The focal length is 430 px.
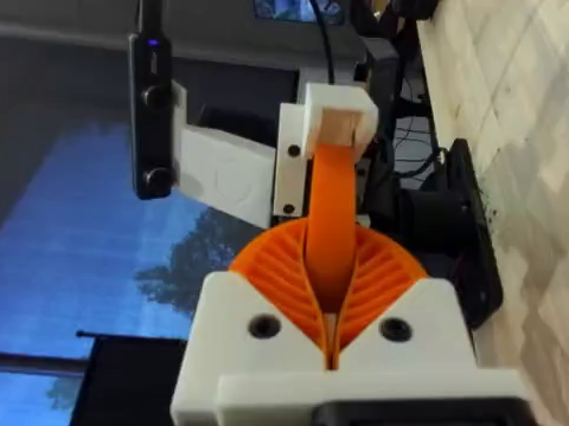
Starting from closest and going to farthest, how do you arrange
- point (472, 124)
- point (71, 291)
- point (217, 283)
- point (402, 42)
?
point (217, 283) → point (472, 124) → point (402, 42) → point (71, 291)

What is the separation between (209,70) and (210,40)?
23.8 centimetres

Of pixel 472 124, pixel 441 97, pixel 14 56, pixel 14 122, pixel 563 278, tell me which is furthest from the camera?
pixel 14 56

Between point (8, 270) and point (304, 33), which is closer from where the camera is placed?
point (8, 270)

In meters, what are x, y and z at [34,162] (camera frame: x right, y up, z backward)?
(-1.396, 0.285, -2.545)

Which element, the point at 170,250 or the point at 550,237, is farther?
the point at 170,250

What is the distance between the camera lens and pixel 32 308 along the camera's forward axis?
215.8 centimetres

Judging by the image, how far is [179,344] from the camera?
1.822m

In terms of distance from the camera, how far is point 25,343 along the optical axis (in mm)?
2080

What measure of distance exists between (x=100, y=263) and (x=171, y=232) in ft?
1.225

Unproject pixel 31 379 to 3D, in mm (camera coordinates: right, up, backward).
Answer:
(-1116, -738, -2019)

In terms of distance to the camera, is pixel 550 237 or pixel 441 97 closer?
pixel 550 237

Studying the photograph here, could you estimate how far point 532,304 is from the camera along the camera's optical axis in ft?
1.027

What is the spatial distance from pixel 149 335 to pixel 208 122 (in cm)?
196.7

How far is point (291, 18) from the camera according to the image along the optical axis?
1635 mm

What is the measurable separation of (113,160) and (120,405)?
1428 millimetres

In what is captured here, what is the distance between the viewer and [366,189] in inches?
12.29

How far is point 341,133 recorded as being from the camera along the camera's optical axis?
0.224 metres

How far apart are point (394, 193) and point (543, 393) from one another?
0.202 meters

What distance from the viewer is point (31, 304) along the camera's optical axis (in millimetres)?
2165

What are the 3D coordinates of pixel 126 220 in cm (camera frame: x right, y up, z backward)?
(-84.4, -4.1, -239.8)

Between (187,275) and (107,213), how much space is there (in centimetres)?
57.5

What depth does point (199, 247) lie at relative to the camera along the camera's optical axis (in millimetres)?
2341
